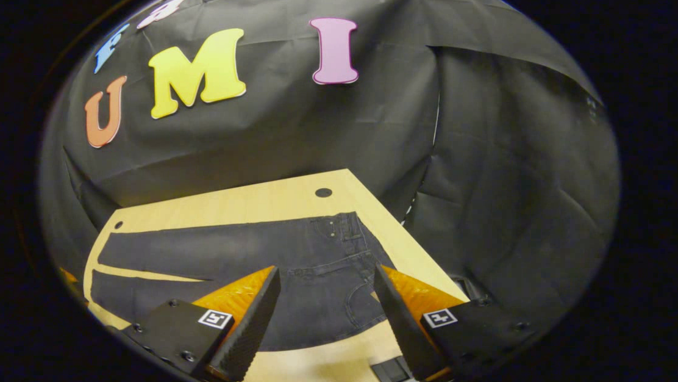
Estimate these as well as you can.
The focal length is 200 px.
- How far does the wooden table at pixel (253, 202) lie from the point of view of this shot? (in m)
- From where the picture was taken, the wooden table at pixel (253, 202) is about 0.565 meters away.
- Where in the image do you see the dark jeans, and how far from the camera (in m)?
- (253, 265), 0.327 meters
